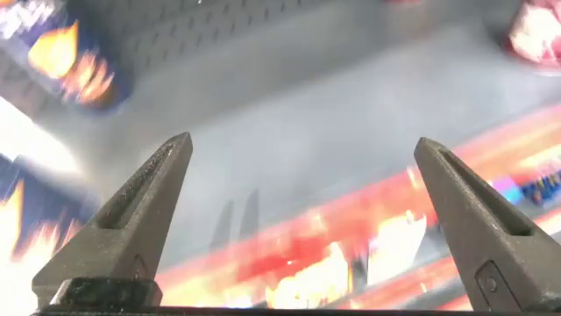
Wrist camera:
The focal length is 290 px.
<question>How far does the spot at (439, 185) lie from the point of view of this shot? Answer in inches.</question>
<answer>Looks like 4.2in.</answer>
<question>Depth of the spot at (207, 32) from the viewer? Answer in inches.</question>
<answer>Estimated at 14.7in.</answer>
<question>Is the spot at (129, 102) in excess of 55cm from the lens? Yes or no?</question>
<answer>No.</answer>
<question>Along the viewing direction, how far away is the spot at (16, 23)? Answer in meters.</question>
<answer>Estimated at 0.260m.</answer>
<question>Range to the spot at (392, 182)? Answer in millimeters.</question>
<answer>It's 219mm away.</answer>
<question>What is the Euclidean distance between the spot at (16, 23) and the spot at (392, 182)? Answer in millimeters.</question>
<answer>That's roughly 358mm.</answer>
